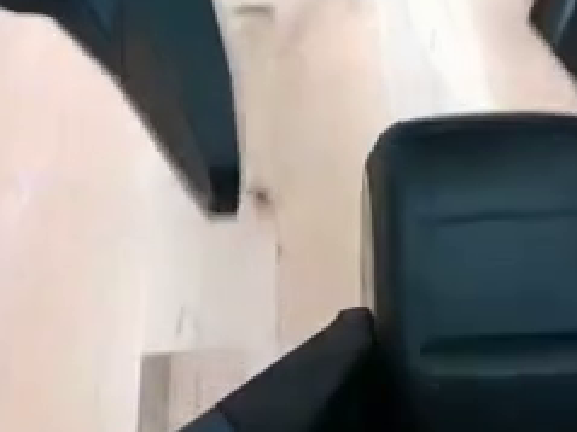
1. Which lies at a shorter distance from the camera: point column 322, row 189 or point column 544, row 225?
point column 544, row 225
2. Need to know if point column 324, row 358 is further from the camera than point column 290, row 49.
Nope
3. Is point column 484, row 143 nearer to the camera than point column 66, row 100, or the other way round?
point column 484, row 143
4. Estimate how far from the lens point column 481, row 425 is. [inches] Leave out the unit.
3.4
